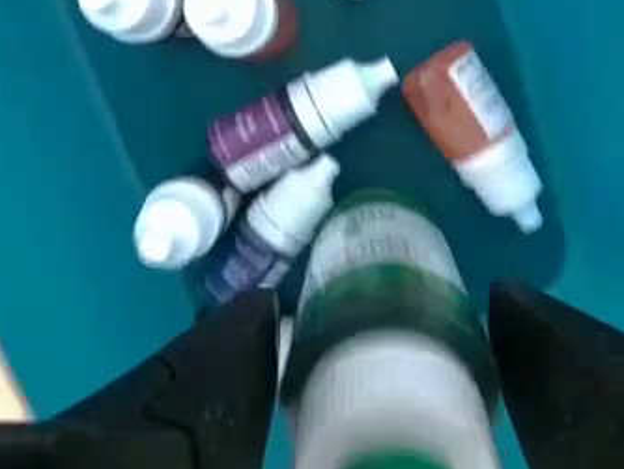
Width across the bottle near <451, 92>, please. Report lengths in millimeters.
18mm

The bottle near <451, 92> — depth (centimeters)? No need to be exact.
14cm

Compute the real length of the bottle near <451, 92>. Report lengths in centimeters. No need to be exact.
5cm

